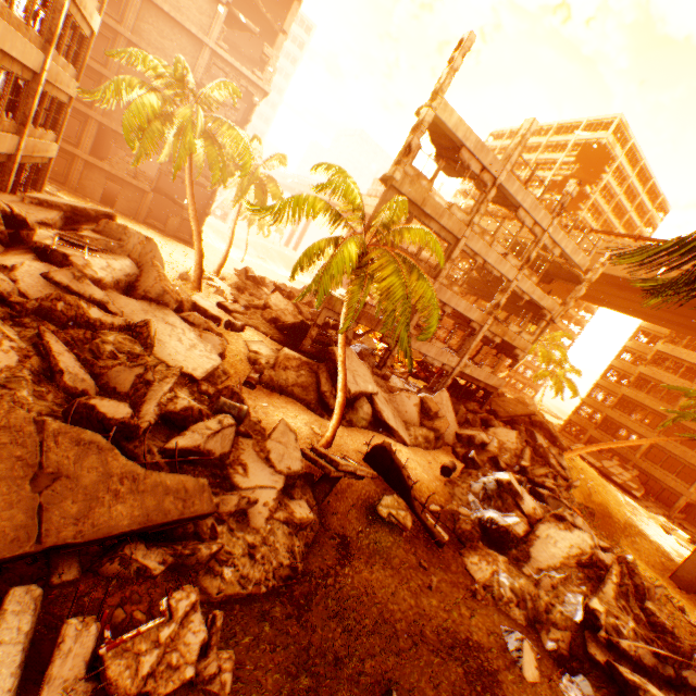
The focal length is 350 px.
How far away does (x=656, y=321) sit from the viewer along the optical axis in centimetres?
3434

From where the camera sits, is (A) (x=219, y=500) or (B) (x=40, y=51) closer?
(A) (x=219, y=500)

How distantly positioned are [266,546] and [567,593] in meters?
8.94

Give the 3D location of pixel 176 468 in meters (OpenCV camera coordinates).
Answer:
(-3.50, 2.45, 7.10)

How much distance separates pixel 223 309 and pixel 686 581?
3424 cm

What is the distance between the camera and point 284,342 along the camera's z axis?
19.3 metres

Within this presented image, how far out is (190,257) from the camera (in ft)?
98.9

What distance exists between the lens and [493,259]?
18906 millimetres

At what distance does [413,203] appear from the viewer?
15.8 metres

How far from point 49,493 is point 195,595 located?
2433 millimetres

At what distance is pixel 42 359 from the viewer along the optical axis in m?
6.93

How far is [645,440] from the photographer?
71.9ft

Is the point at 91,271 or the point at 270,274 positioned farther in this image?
the point at 270,274

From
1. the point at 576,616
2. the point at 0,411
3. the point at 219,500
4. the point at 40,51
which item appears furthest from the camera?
the point at 40,51

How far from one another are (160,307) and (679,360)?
49.5m

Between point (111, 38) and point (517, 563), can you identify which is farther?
point (111, 38)

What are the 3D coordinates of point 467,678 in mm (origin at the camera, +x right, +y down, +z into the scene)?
(2469, 6843, 7215)

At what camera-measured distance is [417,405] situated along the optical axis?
1809 cm

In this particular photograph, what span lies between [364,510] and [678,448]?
41.6m

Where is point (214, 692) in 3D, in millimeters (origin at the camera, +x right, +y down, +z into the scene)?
(-1765, 4559, 4609)

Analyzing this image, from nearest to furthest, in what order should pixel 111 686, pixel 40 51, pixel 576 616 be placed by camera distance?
pixel 111 686 < pixel 576 616 < pixel 40 51

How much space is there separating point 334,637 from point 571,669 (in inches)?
251

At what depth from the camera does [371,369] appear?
18.4 metres
